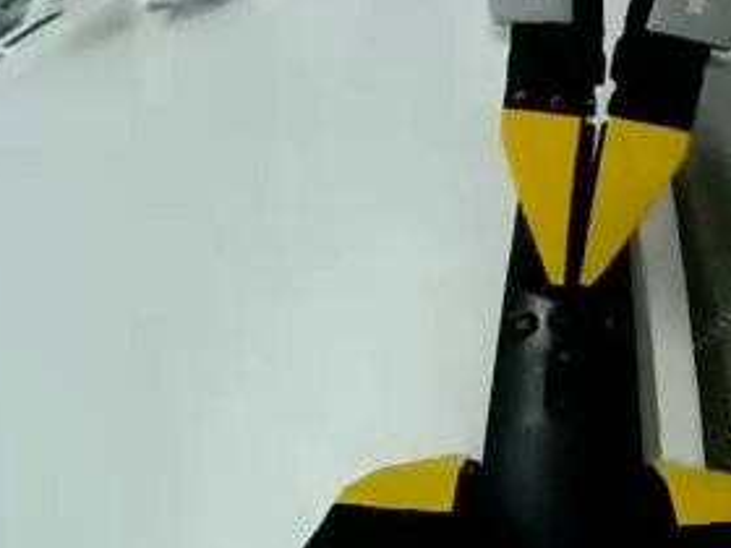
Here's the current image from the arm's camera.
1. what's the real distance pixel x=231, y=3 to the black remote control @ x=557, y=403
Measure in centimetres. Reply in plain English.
A string stretched from pixel x=231, y=3 to the black remote control @ x=557, y=403 would measure 52.9 cm.
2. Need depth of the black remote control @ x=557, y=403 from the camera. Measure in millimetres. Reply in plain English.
The camera is separated from the black remote control @ x=557, y=403 by 122 mm.
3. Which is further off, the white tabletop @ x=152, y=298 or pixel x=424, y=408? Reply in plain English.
Of the pair the white tabletop @ x=152, y=298 and pixel x=424, y=408, the one farther out is the white tabletop @ x=152, y=298.
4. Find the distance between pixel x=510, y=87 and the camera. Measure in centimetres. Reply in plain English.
In camera coordinates, pixel x=510, y=87 has a depth of 12.7 cm.
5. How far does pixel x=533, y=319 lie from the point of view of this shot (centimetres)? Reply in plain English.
Measured from the camera, pixel x=533, y=319 is 14.2 cm away.
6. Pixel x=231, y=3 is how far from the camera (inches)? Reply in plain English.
The z-distance from the camera to pixel x=231, y=3 is 20.3 in.
